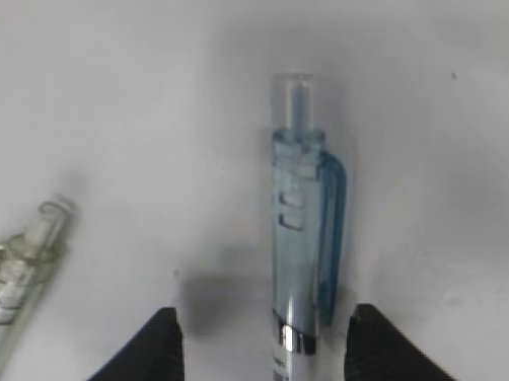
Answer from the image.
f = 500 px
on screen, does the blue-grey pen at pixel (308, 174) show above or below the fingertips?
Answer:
above
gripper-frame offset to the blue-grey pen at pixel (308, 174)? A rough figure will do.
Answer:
right 1 cm / up 4 cm / back 0 cm
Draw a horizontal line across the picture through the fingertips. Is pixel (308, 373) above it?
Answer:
no
